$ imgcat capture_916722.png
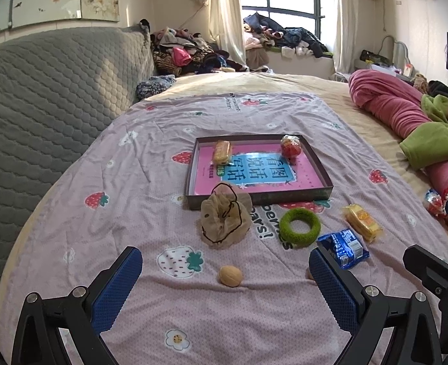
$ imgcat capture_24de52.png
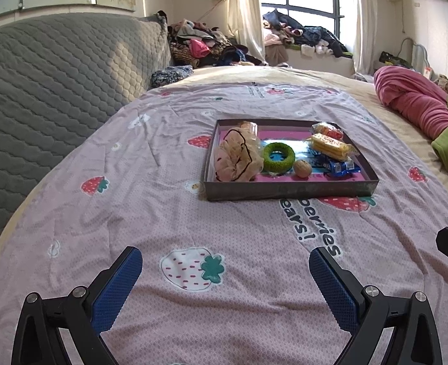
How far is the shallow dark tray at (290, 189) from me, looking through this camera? I'd say 292 mm.
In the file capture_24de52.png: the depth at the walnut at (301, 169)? Its depth is about 316 mm.
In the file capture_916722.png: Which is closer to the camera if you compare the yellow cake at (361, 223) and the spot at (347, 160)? The nearer one is the yellow cake at (361, 223).
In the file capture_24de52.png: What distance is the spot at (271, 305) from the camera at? That's 173 mm.
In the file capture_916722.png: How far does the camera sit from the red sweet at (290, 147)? Depth: 466 mm.
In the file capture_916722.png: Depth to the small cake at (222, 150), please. About 493 mm.
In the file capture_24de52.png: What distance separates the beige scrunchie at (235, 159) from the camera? Estimated at 323 mm.
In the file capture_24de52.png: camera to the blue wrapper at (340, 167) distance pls 315 mm or so.
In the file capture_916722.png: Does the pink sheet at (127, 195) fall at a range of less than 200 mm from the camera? no
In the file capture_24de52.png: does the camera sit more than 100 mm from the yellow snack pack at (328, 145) yes
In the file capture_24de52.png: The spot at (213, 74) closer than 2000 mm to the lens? yes
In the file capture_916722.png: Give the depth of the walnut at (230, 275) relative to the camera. Somewhere near 257 mm.
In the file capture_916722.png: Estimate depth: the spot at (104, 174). About 484 mm from the camera.
